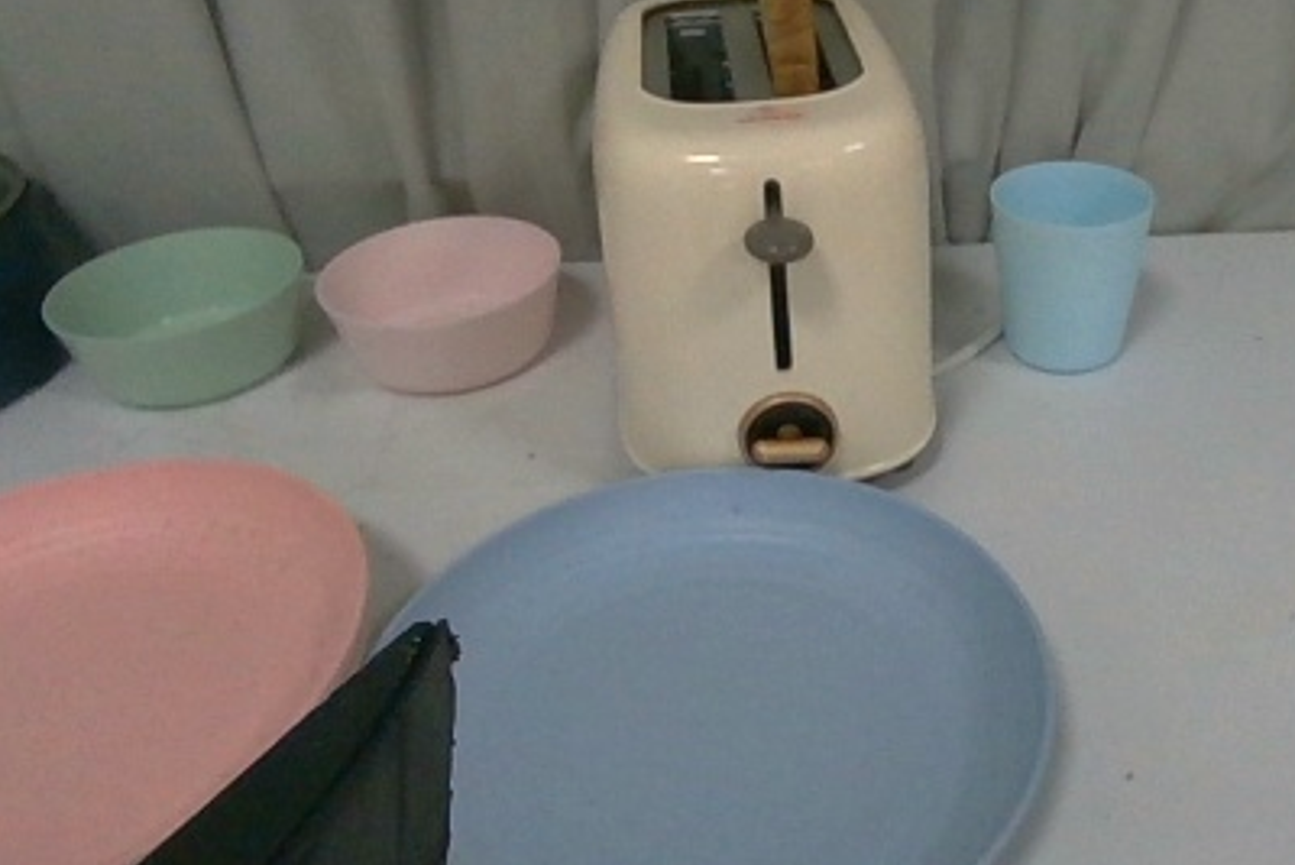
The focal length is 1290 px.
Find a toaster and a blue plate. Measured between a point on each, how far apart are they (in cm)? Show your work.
Toaster: at (762, 218), depth ≈ 46.5 cm
Blue plate: at (752, 698), depth ≈ 44.2 cm
Offset in the image plane ≈ 16.6 cm
Depth offset = 46.5 - 44.2 = 2.3 cm
Distance = √(offset in the image plane² + depth offset²) = √(16.6² + 2.3²) = 16.8 cm
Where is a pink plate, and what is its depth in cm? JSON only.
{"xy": [27, 681], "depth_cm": 45.7}
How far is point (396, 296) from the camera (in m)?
0.671
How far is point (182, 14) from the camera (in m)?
0.627
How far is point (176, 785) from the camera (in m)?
0.414
